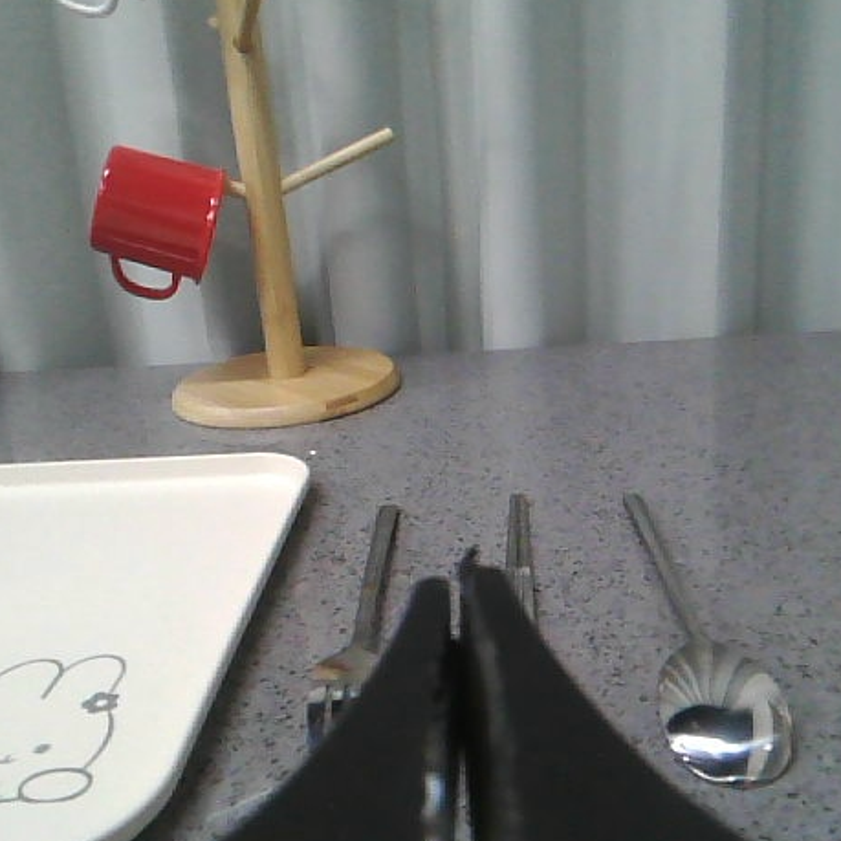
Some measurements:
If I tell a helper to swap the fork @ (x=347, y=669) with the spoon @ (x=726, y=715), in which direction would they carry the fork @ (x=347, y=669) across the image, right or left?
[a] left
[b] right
[b] right
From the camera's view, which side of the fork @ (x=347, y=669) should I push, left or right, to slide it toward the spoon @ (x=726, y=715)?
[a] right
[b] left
[b] left
